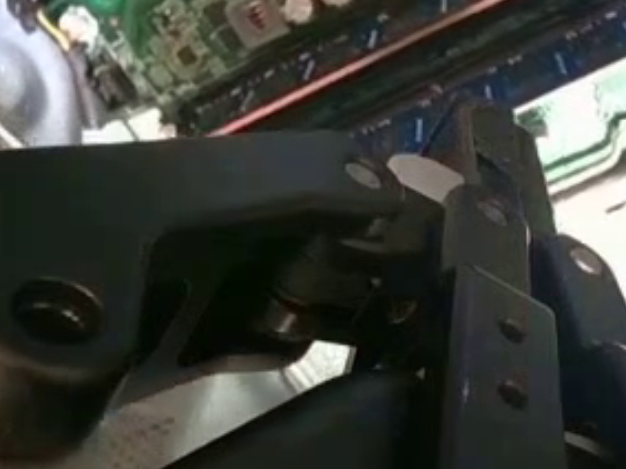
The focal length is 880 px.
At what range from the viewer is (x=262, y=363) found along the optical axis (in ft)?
0.350

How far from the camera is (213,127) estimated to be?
0.184m

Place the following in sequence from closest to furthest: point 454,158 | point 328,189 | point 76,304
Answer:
point 76,304 → point 328,189 → point 454,158

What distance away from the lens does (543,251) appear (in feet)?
0.391

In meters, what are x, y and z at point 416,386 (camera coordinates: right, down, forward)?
(0.010, 0.015, 0.087)

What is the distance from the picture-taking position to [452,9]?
0.534 ft

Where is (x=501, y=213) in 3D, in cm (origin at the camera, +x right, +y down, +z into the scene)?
(2.6, -0.3, 11.7)

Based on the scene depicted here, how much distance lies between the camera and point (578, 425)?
0.095 meters

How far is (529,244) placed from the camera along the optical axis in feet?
0.374

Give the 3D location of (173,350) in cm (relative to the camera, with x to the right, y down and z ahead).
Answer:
(-1.5, 1.3, 10.0)

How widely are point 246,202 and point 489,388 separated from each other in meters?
0.033

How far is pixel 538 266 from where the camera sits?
11.8 cm

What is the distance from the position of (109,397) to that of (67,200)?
0.020 meters

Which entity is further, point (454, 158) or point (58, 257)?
point (454, 158)

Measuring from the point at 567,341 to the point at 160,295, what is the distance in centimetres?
4.8

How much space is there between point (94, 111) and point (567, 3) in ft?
0.368

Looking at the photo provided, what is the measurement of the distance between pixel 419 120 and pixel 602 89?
0.155 ft

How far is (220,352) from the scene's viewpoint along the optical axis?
104 mm

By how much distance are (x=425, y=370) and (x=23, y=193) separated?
4.1 cm

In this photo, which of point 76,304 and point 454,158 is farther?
point 454,158

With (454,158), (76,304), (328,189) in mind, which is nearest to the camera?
(76,304)

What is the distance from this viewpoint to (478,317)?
0.088 m

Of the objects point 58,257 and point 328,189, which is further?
point 328,189
